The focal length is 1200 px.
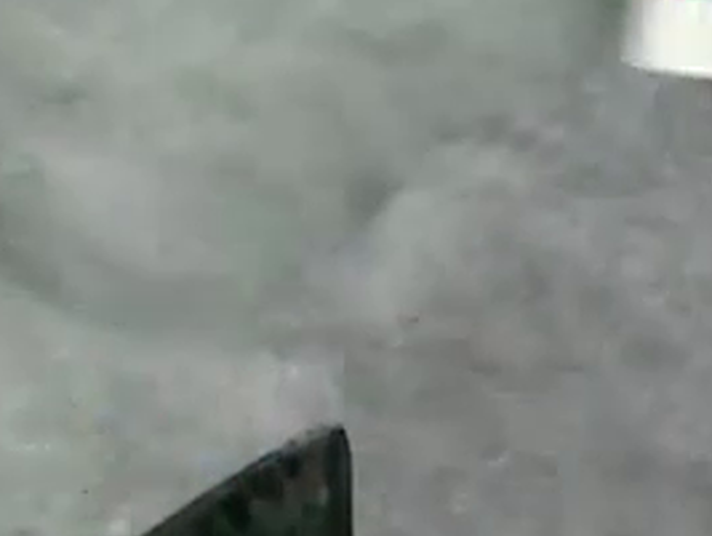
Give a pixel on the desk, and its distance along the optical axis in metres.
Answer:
(244, 230), 0.214 metres

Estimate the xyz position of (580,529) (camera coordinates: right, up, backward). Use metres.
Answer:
(0.044, -0.051, -0.231)

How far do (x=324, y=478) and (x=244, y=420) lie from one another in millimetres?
106

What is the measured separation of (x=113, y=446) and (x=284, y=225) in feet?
0.174

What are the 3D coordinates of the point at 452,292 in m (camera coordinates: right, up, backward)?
(0.017, -0.004, -0.217)

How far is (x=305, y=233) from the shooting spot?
0.214m

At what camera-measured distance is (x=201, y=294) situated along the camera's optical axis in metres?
0.218

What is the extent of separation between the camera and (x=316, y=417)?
22.4 centimetres

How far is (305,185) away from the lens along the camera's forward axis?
0.212m

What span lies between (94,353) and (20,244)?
0.076ft

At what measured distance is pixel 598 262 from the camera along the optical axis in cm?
21.5

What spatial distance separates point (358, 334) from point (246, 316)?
0.020 meters

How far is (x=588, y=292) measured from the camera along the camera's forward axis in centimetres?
21.7

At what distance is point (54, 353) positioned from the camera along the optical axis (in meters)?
0.221

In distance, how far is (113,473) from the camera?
0.747ft
